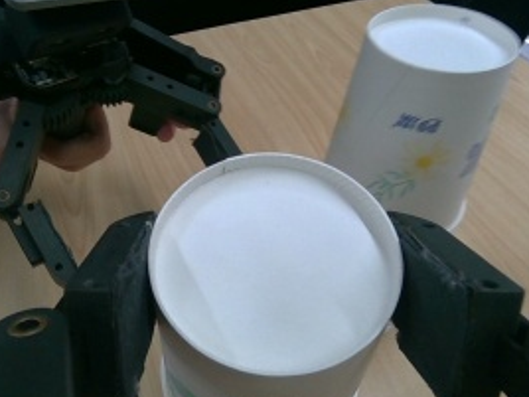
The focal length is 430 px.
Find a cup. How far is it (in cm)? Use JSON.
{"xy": [429, 81], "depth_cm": 14.9}
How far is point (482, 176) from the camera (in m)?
0.36
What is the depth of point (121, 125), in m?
0.42
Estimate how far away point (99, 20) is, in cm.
16.8
